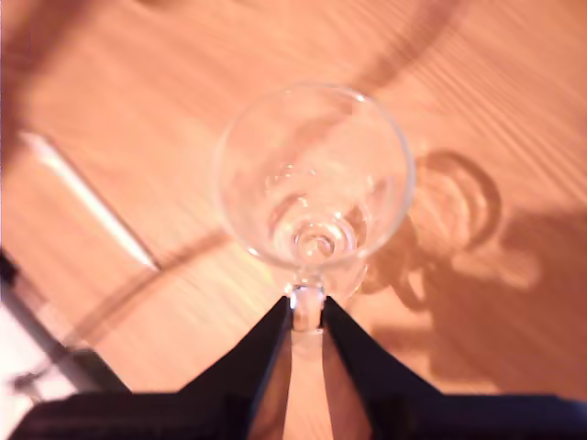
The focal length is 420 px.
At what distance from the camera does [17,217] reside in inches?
12.94

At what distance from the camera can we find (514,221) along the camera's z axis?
0.867 feet

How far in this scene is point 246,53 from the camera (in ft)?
0.996

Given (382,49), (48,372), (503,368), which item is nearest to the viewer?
(503,368)

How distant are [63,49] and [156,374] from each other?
262 mm

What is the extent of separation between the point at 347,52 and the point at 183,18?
0.127m

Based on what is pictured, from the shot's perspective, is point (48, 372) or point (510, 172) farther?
point (48, 372)

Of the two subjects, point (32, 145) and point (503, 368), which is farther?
point (32, 145)

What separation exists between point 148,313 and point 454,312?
0.697ft

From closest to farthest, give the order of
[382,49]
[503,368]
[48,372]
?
[503,368] → [382,49] → [48,372]

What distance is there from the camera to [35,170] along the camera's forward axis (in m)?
0.328

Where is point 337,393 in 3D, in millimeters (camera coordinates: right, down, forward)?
(9, 42, 101)

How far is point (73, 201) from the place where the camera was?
0.320 m

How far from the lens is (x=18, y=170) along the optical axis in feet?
1.087

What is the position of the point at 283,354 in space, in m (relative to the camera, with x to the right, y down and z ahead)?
(-0.004, 0.034, 0.104)

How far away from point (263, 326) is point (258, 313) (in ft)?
0.614

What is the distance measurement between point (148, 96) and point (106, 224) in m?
0.101

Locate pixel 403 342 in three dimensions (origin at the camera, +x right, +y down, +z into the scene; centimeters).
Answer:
(6.7, 7.9, 27.0)

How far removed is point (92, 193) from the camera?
318 millimetres

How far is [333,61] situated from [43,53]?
23.3 cm

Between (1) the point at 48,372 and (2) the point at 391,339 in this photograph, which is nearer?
(2) the point at 391,339

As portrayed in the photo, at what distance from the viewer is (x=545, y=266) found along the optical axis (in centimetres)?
25.9

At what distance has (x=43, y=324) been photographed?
1.047 feet
